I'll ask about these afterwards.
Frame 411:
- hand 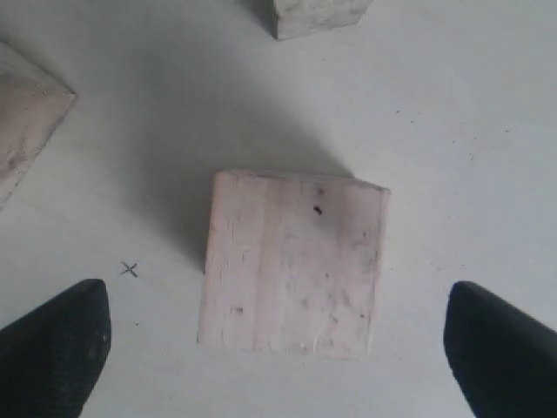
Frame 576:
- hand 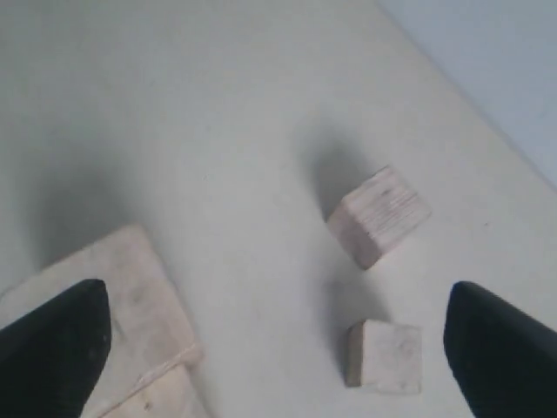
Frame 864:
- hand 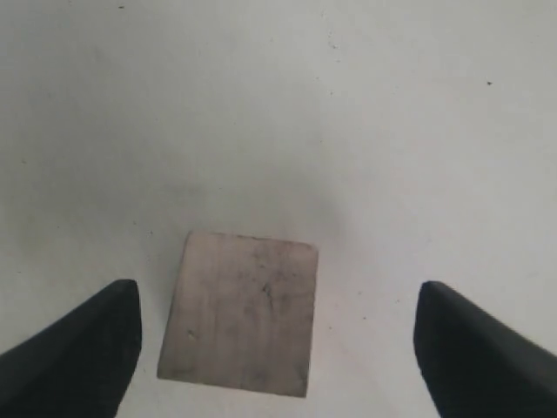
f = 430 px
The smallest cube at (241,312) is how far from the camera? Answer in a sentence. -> That's 11.5 cm.
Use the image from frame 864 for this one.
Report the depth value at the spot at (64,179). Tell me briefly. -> Depth: 17.7 cm.
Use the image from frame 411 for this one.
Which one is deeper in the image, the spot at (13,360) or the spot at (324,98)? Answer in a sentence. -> The spot at (324,98) is more distant.
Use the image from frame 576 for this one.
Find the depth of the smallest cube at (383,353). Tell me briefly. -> Depth: 27.7 cm.
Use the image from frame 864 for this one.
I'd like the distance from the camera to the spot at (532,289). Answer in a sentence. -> It's about 16.1 cm away.
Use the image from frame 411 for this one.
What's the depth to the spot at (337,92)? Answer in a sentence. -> It's about 20.6 cm away.
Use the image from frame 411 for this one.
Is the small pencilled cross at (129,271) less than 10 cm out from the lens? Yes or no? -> no
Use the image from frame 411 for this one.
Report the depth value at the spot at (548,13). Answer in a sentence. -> The depth is 20.5 cm.
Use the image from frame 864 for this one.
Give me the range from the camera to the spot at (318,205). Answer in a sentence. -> The spot at (318,205) sits about 17.4 cm away.
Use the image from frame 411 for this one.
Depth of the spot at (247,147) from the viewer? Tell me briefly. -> 20.8 cm, roughly.
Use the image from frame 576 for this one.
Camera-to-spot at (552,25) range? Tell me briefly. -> 33.5 cm or so.
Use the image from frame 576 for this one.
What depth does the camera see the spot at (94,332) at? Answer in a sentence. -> The spot at (94,332) sits about 11.0 cm away.
